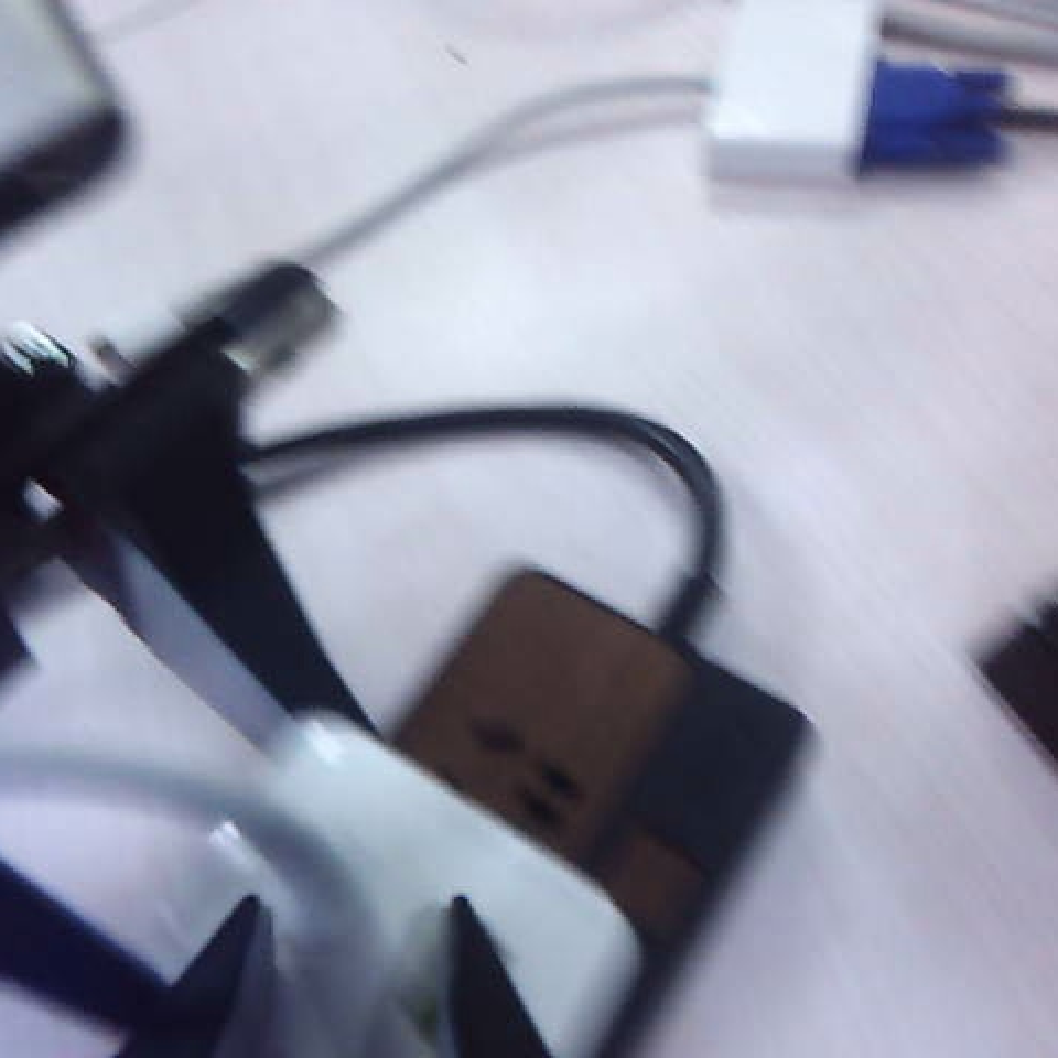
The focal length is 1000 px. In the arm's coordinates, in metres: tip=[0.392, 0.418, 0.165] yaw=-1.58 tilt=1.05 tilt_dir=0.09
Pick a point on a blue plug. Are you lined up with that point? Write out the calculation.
Blue plug: at (933, 115)
Where the gripper would land, going straight down: (518, 997)
Offset right in the picture ~ 0.115 m
Offset up in the picture ~ 0.210 m
Picture right, in the arm's axes = (cos(yaw), sin(yaw)) = (cos(-1.58), sin(-1.58)) = (-0.009, -1.000)
Picture up, in the arm's axes = (-sin(yaw), cos(yaw)) = (1.000, -0.009)
Move = offset right * picture right + offset up * picture up = 0.115 * (-0.009, -1.000) + 0.210 * (1.000, -0.009) = (0.209, -0.117) m
Target = tip + move = (0.392, 0.418) + (0.209, -0.117) = (0.601, 0.301) m
Distance to move = sqrt(0.209**2 + (-0.117)**2) = 0.240 m
Lined up (within 0.02 m)? 0.240 >= 0.02, so no
